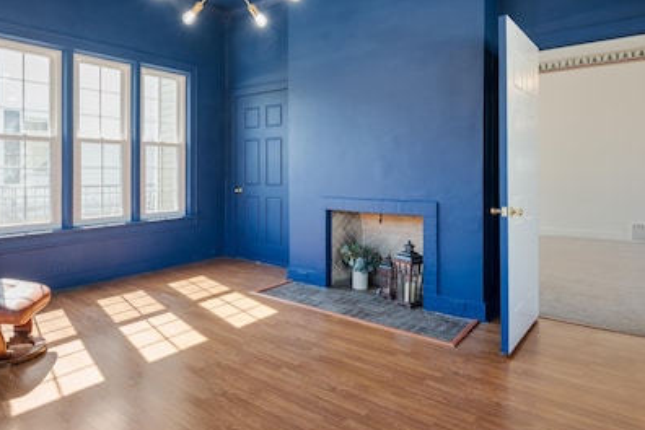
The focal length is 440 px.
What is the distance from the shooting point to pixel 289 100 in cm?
481

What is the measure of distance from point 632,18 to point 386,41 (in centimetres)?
179

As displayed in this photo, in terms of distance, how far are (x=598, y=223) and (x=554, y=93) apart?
240 cm

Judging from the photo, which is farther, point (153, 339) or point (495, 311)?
point (495, 311)

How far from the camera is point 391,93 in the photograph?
402cm

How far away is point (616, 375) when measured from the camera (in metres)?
2.89

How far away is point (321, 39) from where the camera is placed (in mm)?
4403

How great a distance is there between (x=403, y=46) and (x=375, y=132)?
0.81 m

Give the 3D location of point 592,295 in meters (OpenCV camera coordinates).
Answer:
(2.47, 0.71, 4.51)

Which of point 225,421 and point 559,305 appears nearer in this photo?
point 225,421

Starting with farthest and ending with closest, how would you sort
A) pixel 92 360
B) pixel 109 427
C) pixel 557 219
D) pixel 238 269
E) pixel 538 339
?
1. pixel 557 219
2. pixel 238 269
3. pixel 538 339
4. pixel 92 360
5. pixel 109 427

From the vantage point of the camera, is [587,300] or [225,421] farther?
[587,300]

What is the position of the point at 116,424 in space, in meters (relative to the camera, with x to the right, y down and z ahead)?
(-0.99, 0.98, 2.16)

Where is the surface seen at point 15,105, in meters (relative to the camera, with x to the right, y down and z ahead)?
(-2.89, -1.03, 3.81)

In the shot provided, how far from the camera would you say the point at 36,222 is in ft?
13.4

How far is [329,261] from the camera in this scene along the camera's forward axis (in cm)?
463

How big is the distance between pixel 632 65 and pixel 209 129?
698cm

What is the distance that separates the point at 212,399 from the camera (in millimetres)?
2419

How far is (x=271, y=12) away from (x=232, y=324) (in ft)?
12.6

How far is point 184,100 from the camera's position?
5.38 metres

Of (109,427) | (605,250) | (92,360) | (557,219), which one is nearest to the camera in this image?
(109,427)

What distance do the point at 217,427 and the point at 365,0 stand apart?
12.1 feet

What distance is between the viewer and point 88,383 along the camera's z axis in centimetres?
252
